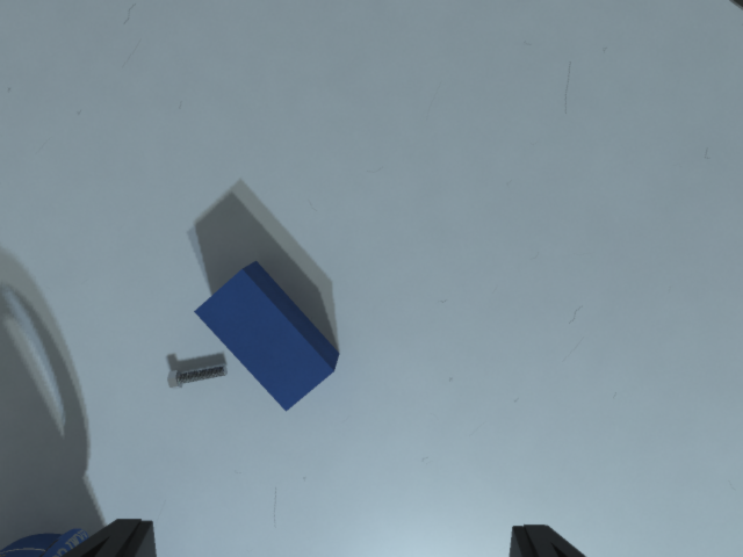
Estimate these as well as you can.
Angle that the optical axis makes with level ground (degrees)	81
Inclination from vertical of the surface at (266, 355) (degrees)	90
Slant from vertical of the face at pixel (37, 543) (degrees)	9
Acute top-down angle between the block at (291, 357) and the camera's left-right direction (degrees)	49
